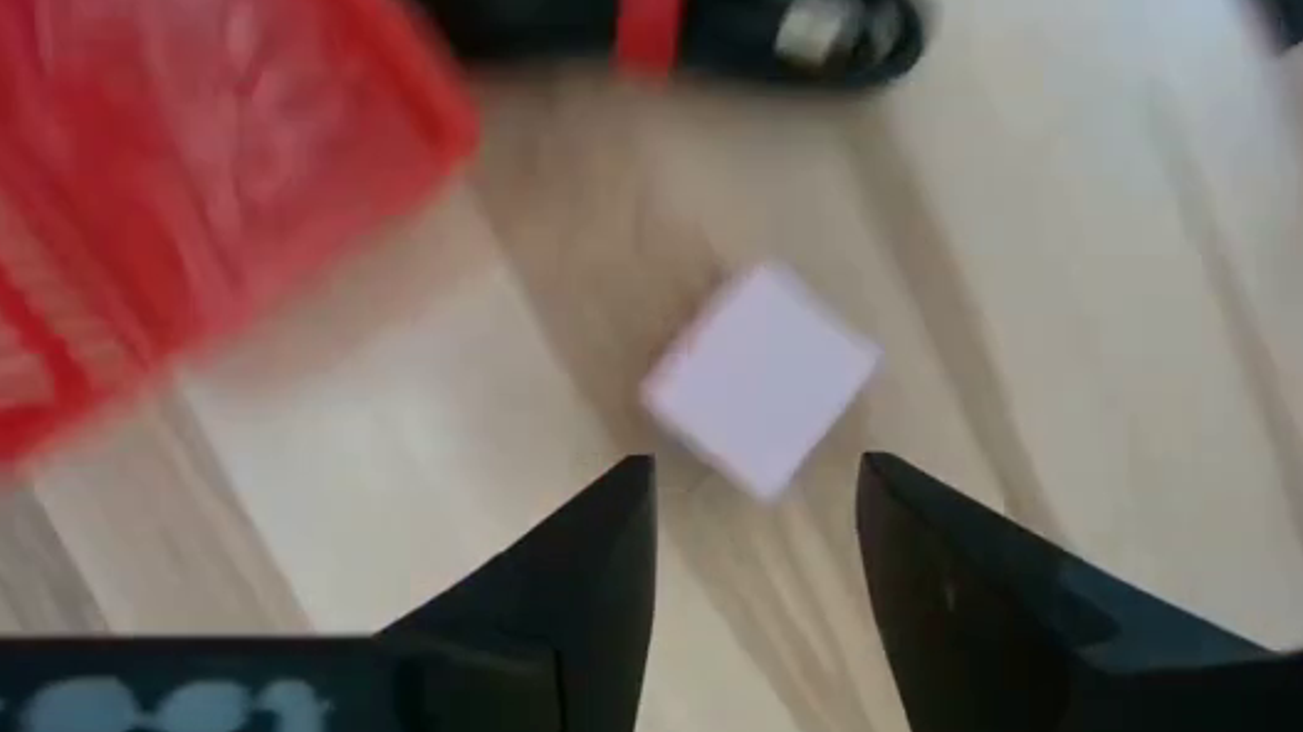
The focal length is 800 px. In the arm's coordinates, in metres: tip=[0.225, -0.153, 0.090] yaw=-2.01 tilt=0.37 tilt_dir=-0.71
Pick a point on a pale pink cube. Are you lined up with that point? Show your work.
Pale pink cube: pixel (760, 377)
Spot straight below the gripper: (701, 436)
Offset right in the image ≈ 0.014 m
Offset up in the image ≈ 0.014 m
Image right, in the arm's axes = (cos(yaw), sin(yaw)) = (cos(-2.01), sin(-2.01)) = (-0.425, -0.905)
Image up, in the arm's axes = (-sin(yaw), cos(yaw)) = (0.905, -0.425)
Move = offset right × image right + offset up × image up = 0.014 × (-0.425, -0.905) + 0.014 × (0.905, -0.425) = (0.007, -0.019) m
Target = tip + move = (0.225, -0.153) + (0.007, -0.019) = (0.232, -0.172) m
Distance to move = √(0.007² + (-0.019)²) = 0.02025 m
Lined up (within 0.02 m)? 0.02025 ≥ 0.02, so no
